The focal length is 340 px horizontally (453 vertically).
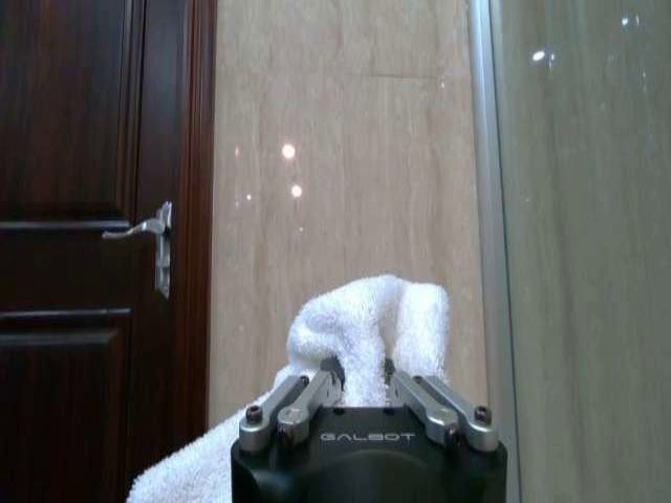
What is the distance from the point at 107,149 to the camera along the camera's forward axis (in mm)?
708

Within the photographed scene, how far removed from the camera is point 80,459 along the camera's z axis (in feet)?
2.104

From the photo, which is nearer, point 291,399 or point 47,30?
point 291,399

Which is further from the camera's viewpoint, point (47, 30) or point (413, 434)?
point (47, 30)

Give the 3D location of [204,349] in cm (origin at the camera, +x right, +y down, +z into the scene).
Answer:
(-22.6, 11.6, 56.6)

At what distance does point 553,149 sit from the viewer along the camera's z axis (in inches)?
21.45

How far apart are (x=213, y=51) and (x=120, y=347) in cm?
46.9

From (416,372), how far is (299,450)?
88mm

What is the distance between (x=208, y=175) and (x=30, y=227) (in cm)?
40.1

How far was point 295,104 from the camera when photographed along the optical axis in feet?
2.110

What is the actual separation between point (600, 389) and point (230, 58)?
73.7 centimetres

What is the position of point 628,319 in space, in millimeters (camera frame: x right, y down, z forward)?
(401, 65, 469)

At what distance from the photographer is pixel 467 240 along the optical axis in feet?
2.048

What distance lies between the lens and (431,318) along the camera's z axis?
0.695 feet

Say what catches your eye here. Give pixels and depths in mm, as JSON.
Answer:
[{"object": "towel", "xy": [366, 320], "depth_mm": 186}]

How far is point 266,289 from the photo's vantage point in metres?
0.597

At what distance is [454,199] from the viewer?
63.2 centimetres
